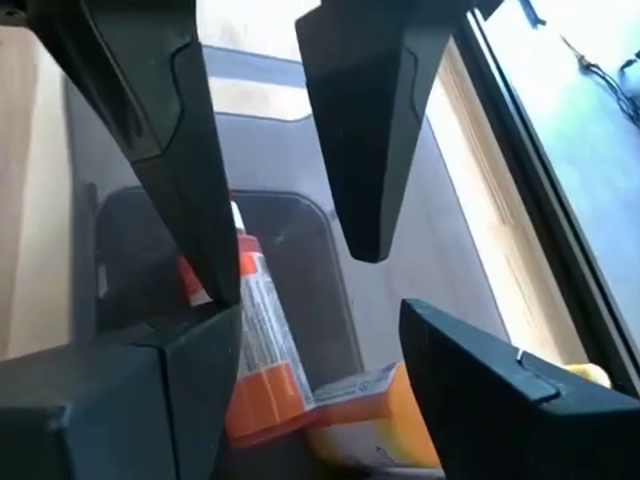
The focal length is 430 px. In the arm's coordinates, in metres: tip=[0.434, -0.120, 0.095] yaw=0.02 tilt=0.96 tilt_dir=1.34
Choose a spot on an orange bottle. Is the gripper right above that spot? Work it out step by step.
Orange bottle: pixel (270, 411)
Going straight down, the gripper lands at: (262, 370)
Offset right in the picture ≈ 0.003 m
Offset up in the picture ≈ -0.014 m
Picture right, in the arm's axes = (cos(yaw), sin(yaw)) = (cos(0.02), sin(0.02)) = (1.000, 0.020)
Picture up, in the arm's axes = (-sin(yaw), cos(yaw)) = (-0.020, 1.000)
Move = offset right · picture right + offset up · picture up = 0.003 · (1.000, 0.020) + (-0.014) · (-0.020, 1.000) = (0.003, -0.014) m
New position = tip + move = (0.434, -0.120) + (0.003, -0.014) = (0.437, -0.134) m
Distance to move = √(0.003² + (-0.014)²) = 0.014 m
Lined up (within 0.02 m)? 0.014 < 0.02, so yes
